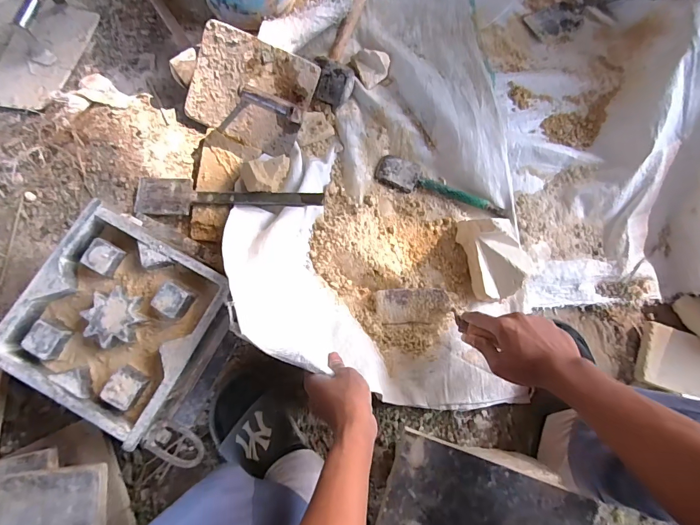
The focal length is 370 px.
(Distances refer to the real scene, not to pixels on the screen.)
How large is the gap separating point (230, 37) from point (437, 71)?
1.215 feet

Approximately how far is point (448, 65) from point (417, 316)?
1.545 feet

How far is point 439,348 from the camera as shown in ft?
2.00

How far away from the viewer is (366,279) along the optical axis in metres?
0.62

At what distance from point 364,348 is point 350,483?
208 millimetres

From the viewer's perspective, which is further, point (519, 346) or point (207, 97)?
point (207, 97)

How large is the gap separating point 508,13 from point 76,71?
82.8 cm

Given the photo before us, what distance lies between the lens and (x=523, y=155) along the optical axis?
66.7 centimetres

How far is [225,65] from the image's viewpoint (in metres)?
0.62

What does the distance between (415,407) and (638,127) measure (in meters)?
0.61

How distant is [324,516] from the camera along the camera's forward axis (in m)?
0.35

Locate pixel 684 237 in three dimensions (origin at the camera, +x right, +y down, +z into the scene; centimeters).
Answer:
(57.1, -4.5, 64.5)

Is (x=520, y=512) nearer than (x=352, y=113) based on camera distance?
Yes

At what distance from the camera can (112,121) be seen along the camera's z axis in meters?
0.66

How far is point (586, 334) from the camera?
25.79 inches

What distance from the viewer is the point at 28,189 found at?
633 millimetres

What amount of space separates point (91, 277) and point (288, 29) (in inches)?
19.89

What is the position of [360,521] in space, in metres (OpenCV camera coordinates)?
(0.010, 0.243, 0.366)

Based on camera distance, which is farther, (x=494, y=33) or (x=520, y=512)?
(x=494, y=33)

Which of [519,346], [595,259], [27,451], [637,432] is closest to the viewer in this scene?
[637,432]

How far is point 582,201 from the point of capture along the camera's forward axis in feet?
2.17

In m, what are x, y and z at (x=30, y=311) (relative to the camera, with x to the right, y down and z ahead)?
(-0.415, 0.063, 0.486)

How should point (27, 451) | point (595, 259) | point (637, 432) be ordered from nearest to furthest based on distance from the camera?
1. point (637, 432)
2. point (27, 451)
3. point (595, 259)
